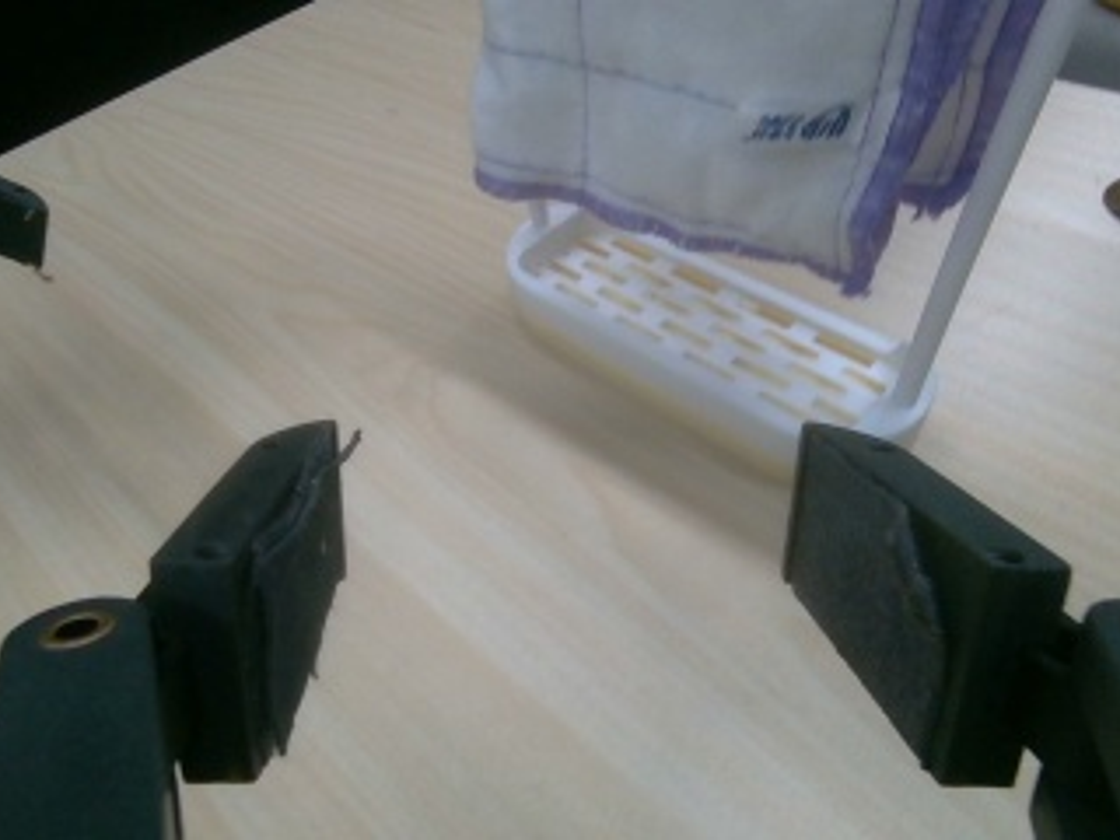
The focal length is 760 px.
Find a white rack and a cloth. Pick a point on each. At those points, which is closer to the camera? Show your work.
White rack: at (747, 358), depth: about 27.1 cm
Cloth: at (740, 124), depth: about 18.0 cm
Compare the depths: 18.0 < 27.1
Closer: cloth
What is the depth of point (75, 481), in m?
0.291
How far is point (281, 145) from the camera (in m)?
0.436
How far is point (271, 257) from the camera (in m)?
0.368
